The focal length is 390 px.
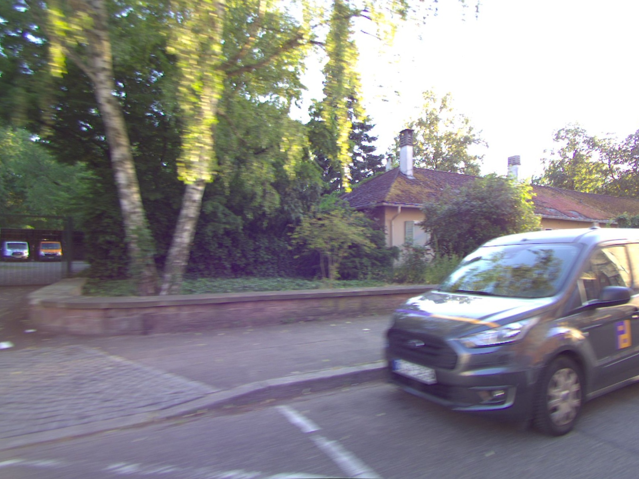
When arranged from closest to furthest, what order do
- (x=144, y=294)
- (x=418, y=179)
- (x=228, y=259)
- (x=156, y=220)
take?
(x=144, y=294) < (x=156, y=220) < (x=228, y=259) < (x=418, y=179)

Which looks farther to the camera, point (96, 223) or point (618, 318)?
point (96, 223)

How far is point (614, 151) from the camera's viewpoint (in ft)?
130

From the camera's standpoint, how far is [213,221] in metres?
12.8

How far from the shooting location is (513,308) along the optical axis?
10.5 ft

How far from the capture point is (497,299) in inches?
145

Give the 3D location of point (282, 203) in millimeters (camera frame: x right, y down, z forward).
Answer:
(-1379, -1276, 14620)

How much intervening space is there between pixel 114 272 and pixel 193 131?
915 centimetres

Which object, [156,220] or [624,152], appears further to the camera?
[624,152]

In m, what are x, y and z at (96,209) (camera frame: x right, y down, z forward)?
(-6.58, -0.84, 11.91)

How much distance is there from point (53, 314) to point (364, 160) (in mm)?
25288

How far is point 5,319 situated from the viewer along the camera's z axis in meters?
6.89

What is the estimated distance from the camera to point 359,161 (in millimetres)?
30232

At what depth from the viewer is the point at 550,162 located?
1808 inches

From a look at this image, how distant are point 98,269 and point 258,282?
5.16 meters

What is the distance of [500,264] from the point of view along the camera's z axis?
5.39m

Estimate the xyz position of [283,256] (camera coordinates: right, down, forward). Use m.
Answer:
(-1.40, 0.63, 15.36)

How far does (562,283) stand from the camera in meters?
3.45

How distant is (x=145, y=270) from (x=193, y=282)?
386 centimetres

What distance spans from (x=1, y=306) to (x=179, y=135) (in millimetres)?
6070

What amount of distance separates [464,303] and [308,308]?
4.19 meters

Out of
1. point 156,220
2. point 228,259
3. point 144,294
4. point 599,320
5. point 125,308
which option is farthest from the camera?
point 228,259

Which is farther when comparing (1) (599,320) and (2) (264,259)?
(2) (264,259)
